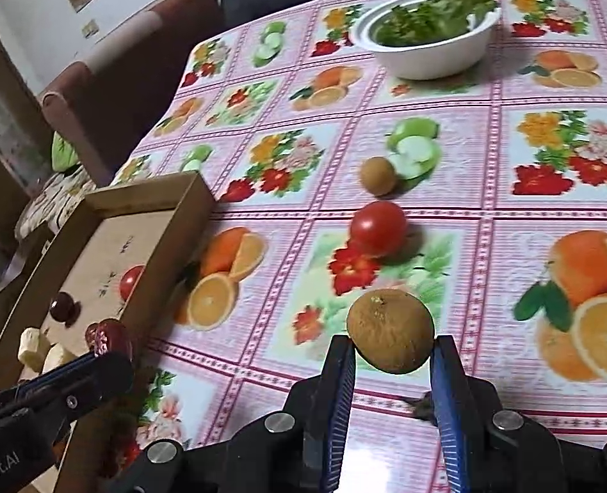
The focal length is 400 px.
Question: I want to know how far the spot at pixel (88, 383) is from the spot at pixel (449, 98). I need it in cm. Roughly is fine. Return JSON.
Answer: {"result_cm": 33}

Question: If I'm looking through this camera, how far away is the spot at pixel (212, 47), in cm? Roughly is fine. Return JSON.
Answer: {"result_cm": 58}

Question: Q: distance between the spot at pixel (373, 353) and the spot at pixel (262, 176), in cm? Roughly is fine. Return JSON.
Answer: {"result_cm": 26}

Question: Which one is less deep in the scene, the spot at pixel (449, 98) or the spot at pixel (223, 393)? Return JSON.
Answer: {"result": "spot at pixel (223, 393)"}

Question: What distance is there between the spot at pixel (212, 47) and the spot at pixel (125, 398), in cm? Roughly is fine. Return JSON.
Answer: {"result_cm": 54}

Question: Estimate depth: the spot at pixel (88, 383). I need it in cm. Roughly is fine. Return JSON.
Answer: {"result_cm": 14}

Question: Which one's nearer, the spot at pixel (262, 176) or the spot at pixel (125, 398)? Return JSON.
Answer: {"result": "spot at pixel (125, 398)"}

